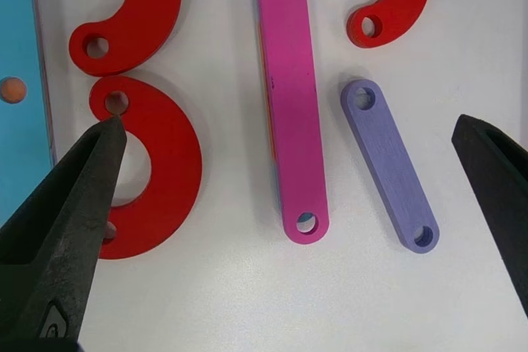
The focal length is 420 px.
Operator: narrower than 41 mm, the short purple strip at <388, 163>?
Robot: yes
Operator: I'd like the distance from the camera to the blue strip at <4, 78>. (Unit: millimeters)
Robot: The camera is 149 mm from the blue strip at <4, 78>.
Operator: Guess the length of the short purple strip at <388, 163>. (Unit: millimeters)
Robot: It's 88 mm long.
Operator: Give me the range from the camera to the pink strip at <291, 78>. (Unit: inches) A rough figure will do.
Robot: Somewhere near 7 in.
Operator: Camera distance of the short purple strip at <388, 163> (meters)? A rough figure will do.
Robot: 0.19 m, roughly.
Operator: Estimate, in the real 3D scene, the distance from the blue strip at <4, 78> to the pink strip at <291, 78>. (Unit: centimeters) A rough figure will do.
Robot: Roughly 11 cm.
